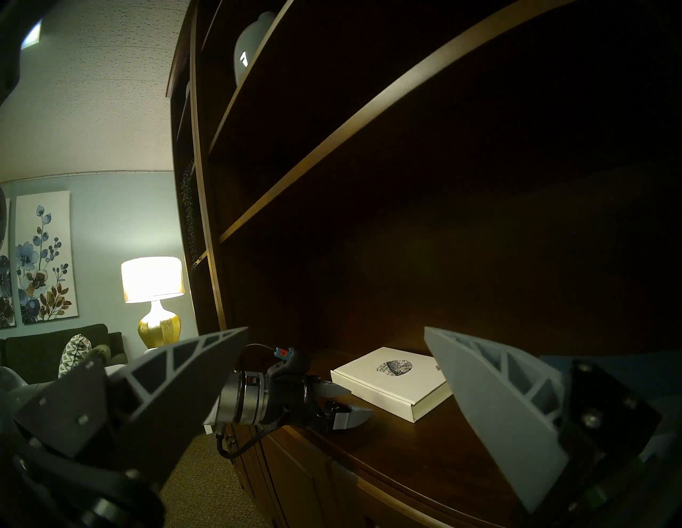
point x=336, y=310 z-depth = 79.3 cm
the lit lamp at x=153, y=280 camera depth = 179.2 cm
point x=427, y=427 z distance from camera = 35.1 cm
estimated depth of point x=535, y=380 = 6.4 cm
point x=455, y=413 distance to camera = 36.7 cm
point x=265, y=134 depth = 66.3 cm
